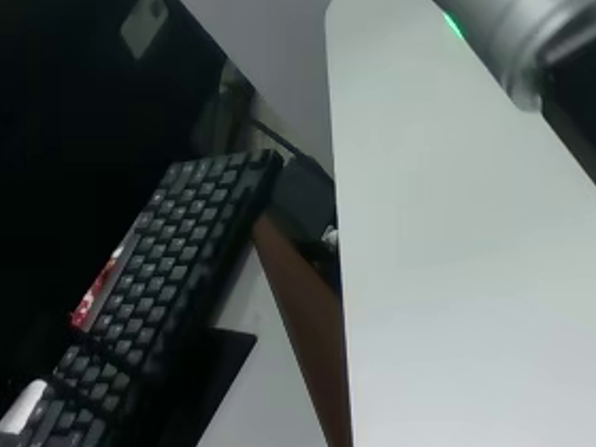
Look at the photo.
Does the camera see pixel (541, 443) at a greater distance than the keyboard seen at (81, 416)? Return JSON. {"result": false}
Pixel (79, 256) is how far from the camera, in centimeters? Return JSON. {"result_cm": 88.1}
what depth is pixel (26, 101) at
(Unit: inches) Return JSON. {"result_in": 32.6}
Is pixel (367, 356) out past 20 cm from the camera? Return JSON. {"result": true}
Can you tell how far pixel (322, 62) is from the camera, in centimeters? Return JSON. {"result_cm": 87.9}
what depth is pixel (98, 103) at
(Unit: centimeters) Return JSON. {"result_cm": 87.5}
